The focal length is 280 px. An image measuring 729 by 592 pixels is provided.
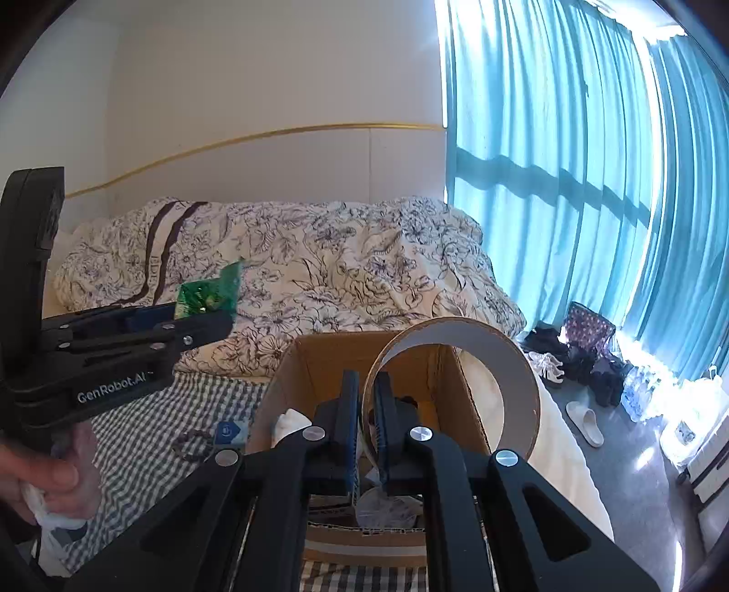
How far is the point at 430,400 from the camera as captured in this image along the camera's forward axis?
0.449 meters

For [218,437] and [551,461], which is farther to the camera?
[218,437]

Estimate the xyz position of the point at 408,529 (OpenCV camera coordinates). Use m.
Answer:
(0.032, 0.163, 0.156)

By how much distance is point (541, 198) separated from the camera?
3.750ft

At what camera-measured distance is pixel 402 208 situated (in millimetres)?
718

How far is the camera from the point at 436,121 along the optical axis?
99.8cm

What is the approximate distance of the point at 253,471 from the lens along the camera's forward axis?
0.064m

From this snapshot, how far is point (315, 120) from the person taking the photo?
1025 mm

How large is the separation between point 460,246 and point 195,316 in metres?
0.688

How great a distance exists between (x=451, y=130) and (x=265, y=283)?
40.61 inches

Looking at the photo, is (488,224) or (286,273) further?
(488,224)

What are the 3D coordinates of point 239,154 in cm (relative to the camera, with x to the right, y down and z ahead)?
(-58.6, -71.4, 109.1)

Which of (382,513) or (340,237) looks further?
(340,237)

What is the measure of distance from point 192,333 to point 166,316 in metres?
0.050

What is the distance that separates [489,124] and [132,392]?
1472mm

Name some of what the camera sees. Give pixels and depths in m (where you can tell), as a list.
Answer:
- large tape roll (515, 360)
- floral duvet (319, 273): 0.678 m
- dark bead bracelet (194, 444)
- box (315, 364): 0.419 m
- checked cloth (141, 437): 0.365 m
- small blue packet (230, 431): 0.393 m

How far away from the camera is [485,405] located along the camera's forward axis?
440 millimetres

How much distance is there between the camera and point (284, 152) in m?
1.091
